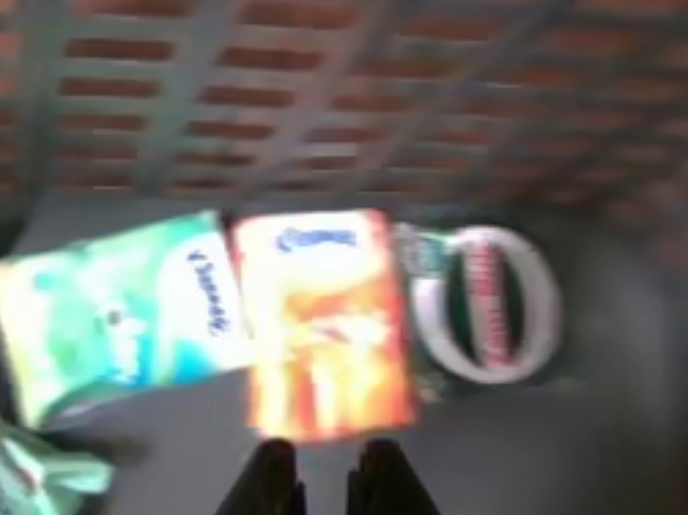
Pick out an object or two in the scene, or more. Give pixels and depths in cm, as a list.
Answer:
- orange packet (327, 319): 29.2 cm

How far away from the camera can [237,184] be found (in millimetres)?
300

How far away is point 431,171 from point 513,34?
0.335 ft

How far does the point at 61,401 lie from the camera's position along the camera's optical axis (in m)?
0.273

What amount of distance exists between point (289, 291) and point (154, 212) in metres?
0.056

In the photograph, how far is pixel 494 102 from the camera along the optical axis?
24.7 cm

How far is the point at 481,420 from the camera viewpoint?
0.343 m

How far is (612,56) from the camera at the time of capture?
0.730 feet

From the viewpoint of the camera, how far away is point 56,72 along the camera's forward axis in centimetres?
20.4

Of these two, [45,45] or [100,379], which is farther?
[100,379]

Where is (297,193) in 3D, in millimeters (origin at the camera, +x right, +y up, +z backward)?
(-17, 23, -318)

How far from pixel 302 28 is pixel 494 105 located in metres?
0.077

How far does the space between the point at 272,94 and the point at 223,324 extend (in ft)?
0.289

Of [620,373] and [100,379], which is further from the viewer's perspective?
[620,373]

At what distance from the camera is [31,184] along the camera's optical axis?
0.922 feet

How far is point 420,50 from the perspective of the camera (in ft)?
0.689

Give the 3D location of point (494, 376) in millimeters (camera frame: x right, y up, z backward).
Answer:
(55, -43, -332)

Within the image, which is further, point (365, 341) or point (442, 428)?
point (442, 428)
